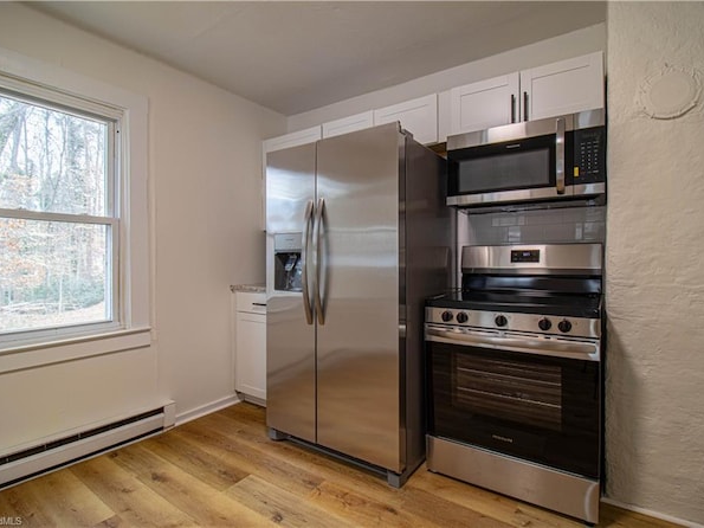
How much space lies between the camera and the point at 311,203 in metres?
2.14

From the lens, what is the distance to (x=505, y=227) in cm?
238

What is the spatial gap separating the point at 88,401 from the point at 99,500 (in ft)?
2.09

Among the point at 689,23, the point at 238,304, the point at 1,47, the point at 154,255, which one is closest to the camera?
the point at 689,23

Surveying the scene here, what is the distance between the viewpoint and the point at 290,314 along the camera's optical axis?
2247mm

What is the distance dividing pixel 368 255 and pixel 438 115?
1103mm

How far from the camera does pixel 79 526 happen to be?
160 cm

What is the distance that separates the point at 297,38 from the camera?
7.44ft

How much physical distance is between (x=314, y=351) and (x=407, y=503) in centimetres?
88

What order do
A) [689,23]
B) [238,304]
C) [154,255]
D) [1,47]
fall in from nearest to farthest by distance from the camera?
[689,23] < [1,47] < [154,255] < [238,304]

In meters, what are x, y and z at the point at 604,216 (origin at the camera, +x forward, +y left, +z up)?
(2.11, -1.42, 0.27)

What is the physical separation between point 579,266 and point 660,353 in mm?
583

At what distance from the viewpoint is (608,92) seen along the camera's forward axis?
67.9 inches

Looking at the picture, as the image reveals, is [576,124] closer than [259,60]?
Yes

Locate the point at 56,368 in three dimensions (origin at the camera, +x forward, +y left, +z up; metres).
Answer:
(2.07, 1.65, -0.58)

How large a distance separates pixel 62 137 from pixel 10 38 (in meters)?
0.50

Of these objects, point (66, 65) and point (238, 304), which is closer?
point (66, 65)

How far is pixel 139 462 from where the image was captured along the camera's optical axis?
6.94 ft

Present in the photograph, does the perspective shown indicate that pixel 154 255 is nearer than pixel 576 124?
No

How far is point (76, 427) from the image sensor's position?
2.13 meters

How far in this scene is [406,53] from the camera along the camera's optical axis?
2462 mm

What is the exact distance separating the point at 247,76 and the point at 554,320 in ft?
8.46

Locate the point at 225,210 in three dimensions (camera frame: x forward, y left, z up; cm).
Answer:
(300, 102, 43)
